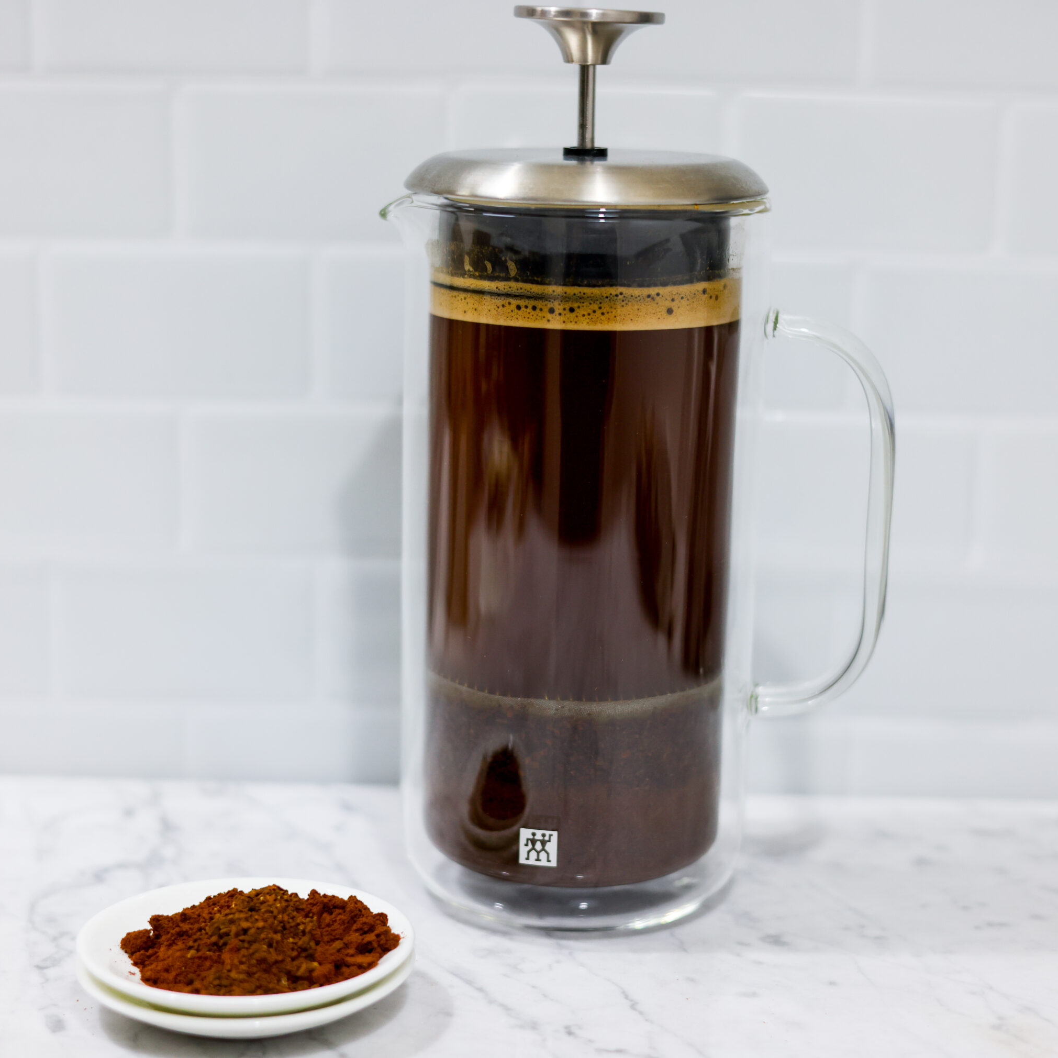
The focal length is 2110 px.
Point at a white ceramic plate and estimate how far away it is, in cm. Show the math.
Pixel: (186, 894)
Edge pixels: (76, 948), (411, 951)
Span in the image = √((411 − 76)² + (951 − 948)²) = 335 px
Actual span ≈ 9.2 cm
Distance = focal length × actual span / span in the image = 2110 × 9.2 / 335 = 57.9 cm
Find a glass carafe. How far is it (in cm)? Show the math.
Pixel: (592, 524)
Edge pixels: (578, 927), (605, 15)
Span in the image = √((605 − 578)² + (927 − 15)²) = 912 px
Actual span ≈ 26.4 cm
Distance = focal length × actual span / span in the image = 2110 × 26.4 / 912 = 61.1 cm
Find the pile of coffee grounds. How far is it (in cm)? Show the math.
Pixel: (259, 942)
Edge pixels: (123, 949), (393, 934)
Span in the image = √((393 − 123)² + (949 − 934)²) = 270 px
Actual span ≈ 7.5 cm
Distance = focal length × actual span / span in the image = 2110 × 7.5 / 270 = 58.6 cm
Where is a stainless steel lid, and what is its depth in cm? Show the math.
Pixel: (584, 157)
Edge pixels: (426, 160), (764, 181)
Span in the image = √((764 − 426)² + (181 − 160)²) = 339 px
Actual span ≈ 9.5 cm
Distance = focal length × actual span / span in the image = 2110 × 9.5 / 339 = 59.1 cm
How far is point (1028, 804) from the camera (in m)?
0.748
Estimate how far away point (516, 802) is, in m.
0.619
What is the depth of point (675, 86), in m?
0.696
